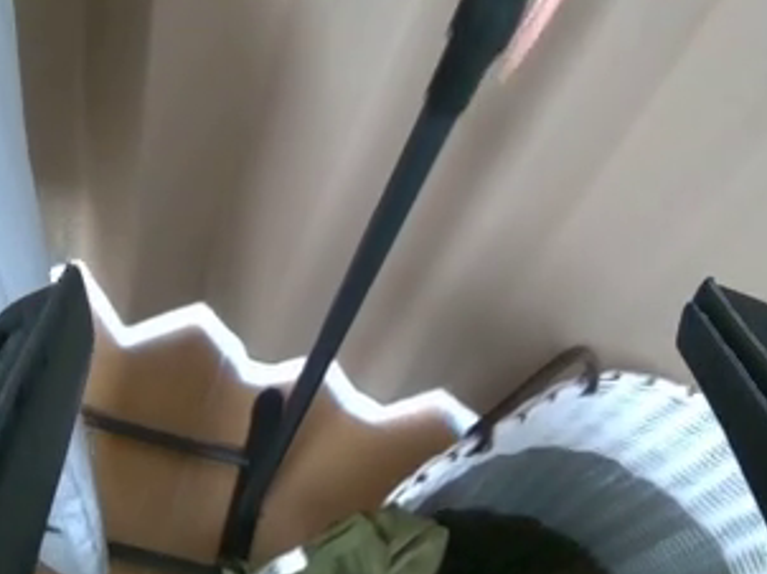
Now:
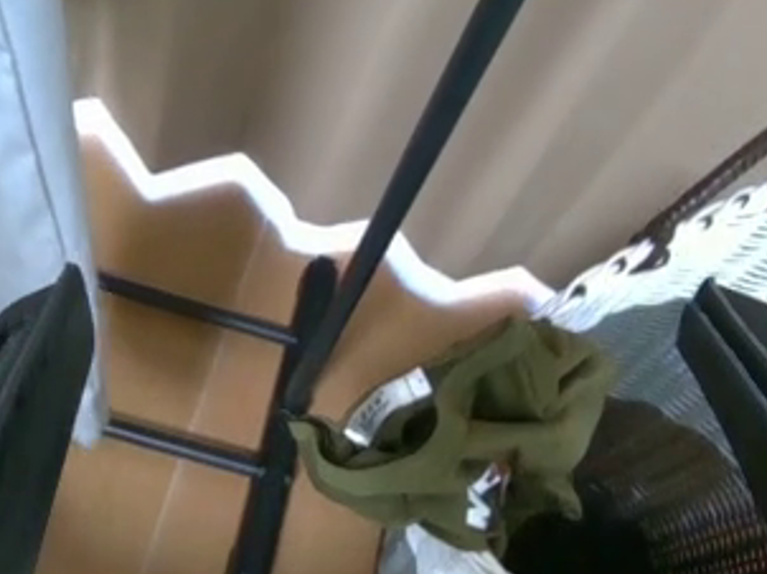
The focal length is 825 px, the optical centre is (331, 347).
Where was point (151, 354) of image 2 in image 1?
[129, 481]
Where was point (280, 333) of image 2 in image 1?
[235, 456]
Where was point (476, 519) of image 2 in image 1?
out of view
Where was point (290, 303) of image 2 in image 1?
[245, 428]
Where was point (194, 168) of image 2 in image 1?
[162, 318]
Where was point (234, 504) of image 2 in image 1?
out of view
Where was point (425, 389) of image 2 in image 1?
[302, 563]
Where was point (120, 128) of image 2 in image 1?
[101, 289]
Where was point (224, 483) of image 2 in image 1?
out of view
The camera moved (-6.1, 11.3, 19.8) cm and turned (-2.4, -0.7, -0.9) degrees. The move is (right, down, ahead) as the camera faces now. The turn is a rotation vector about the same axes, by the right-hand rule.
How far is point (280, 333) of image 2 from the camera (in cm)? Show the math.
Match in image 1: (235, 456)
Lens distortion: small
Corrected for the turn = (235, 456) rotated by (2.4, 0.7, 0.9) degrees = (244, 419)
Shift in y = 419 - 333 = 86 px
Pixels from centre = 419 - 347 = 72 px
Depth = (focal length * move down - pixels from centre * move ahead) / shift = (825 * 11.3 - 72 * 19.8) / 86 = (9322.5 - 1425.6) / 86 = 7896.9 / 86 = 91.8 cm
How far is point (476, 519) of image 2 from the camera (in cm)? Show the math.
Match in image 1: out of view, so can't triangulate
Estimated depth ~ 40.4 cm
